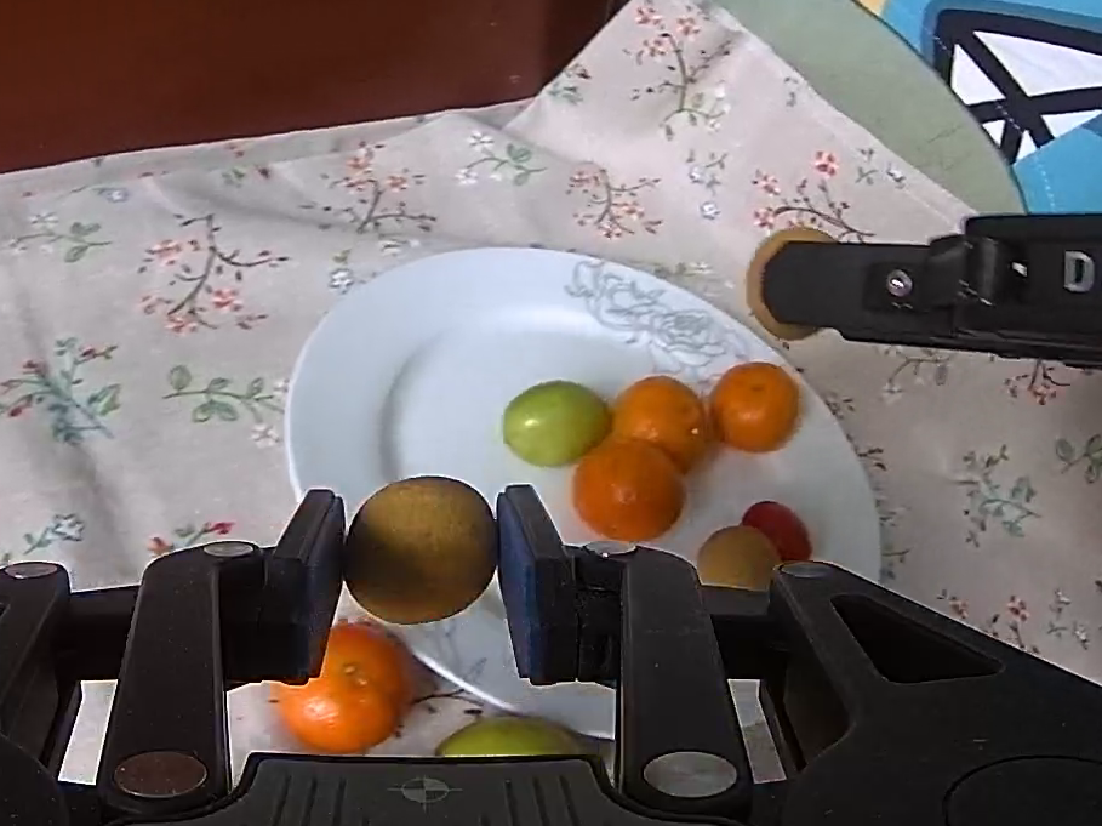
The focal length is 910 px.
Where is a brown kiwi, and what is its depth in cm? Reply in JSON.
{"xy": [421, 550], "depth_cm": 13.5}
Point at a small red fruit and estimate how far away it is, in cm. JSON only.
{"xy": [781, 529], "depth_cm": 26.2}
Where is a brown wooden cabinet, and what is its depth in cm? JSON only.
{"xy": [136, 1], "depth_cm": 31.8}
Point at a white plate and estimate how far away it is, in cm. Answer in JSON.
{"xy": [415, 353], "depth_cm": 31.5}
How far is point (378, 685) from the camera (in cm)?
20.0
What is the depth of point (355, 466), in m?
0.266
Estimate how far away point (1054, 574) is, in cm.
29.1
